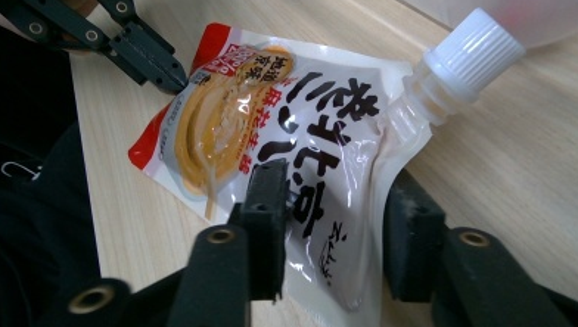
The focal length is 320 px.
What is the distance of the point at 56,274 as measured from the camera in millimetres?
257

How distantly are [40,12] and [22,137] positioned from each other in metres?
0.344

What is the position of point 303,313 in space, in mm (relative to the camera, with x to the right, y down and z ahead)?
(5, 51, 109)

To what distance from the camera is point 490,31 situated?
0.254ft

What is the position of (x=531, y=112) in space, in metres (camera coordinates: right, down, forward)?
(0.077, -0.016, 0.099)

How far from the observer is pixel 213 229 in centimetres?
7.0

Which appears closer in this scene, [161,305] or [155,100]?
[161,305]

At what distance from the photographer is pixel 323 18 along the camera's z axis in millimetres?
159

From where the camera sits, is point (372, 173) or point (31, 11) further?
point (31, 11)

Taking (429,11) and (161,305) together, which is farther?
(429,11)

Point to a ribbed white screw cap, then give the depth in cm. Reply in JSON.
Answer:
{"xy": [476, 52], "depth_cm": 8.0}

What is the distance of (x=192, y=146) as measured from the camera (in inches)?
5.76

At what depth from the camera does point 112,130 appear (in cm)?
21.3

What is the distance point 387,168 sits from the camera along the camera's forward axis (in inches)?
3.19

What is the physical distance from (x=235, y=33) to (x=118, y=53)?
0.206 feet

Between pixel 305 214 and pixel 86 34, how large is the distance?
0.141 metres

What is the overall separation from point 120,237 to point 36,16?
0.113 m

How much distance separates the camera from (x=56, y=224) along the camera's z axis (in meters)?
0.271

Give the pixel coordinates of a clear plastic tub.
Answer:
(528,6)
